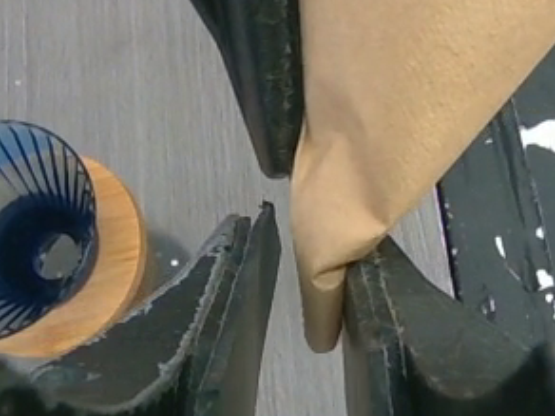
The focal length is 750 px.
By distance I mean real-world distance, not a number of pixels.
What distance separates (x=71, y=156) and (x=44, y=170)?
3.3 centimetres

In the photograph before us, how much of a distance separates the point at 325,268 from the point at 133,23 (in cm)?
46.9

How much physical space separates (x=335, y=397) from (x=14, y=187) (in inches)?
9.09

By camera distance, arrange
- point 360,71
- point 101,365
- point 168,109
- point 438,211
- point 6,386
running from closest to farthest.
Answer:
point 6,386 → point 101,365 → point 360,71 → point 438,211 → point 168,109

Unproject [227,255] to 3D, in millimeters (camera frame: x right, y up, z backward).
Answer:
(-8, -7, -119)

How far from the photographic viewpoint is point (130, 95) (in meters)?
0.54

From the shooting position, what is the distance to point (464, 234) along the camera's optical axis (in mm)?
482

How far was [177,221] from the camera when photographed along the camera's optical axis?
512mm

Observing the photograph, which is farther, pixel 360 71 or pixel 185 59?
pixel 185 59

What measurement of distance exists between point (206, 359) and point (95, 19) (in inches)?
20.47

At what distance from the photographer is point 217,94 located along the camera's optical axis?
0.53 m

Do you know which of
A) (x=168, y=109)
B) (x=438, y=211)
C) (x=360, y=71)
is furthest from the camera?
(x=168, y=109)

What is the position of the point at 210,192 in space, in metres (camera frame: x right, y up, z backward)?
(-0.045, 0.011, -0.514)

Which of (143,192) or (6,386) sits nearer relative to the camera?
(6,386)

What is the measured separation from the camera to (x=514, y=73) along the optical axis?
10.2cm

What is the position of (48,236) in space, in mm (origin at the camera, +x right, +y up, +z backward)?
(-116, -14, -388)

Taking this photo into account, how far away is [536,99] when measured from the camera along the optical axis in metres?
0.49

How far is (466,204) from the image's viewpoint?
1.595ft

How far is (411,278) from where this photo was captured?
0.11 metres

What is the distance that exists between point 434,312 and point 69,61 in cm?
50.6

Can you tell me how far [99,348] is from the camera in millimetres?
84

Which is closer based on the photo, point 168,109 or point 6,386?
point 6,386

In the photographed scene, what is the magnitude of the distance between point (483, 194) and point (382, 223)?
390mm
